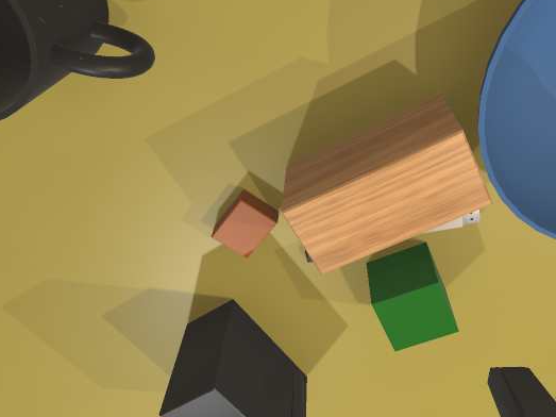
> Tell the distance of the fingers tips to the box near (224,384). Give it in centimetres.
23.9 centimetres away.
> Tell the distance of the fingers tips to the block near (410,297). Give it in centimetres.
22.1 centimetres away.
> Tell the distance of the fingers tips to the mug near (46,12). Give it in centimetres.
21.0 centimetres away.
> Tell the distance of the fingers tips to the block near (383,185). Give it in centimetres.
16.9 centimetres away.
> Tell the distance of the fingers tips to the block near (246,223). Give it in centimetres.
23.5 centimetres away.
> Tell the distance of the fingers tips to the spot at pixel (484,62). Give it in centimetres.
23.6 centimetres away.
